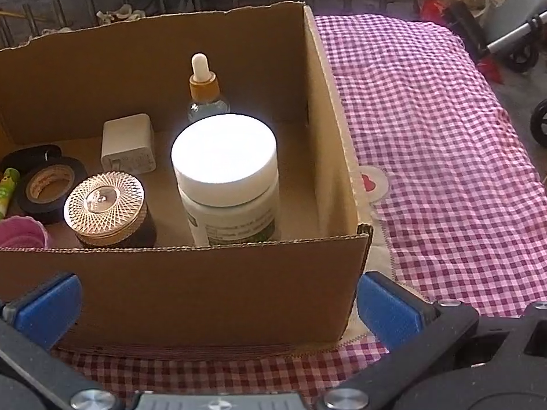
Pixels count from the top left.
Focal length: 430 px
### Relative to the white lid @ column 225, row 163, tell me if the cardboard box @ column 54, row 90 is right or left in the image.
left

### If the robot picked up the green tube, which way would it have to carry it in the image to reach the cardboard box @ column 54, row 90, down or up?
up

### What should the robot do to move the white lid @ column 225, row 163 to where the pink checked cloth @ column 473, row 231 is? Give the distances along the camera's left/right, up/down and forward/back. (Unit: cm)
17.4 cm right; 4.5 cm down; 6.8 cm forward

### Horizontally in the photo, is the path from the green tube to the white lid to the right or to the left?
right

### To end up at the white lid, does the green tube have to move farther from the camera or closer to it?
closer

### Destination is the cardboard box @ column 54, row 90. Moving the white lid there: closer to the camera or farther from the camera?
farther

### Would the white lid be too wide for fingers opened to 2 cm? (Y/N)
Y

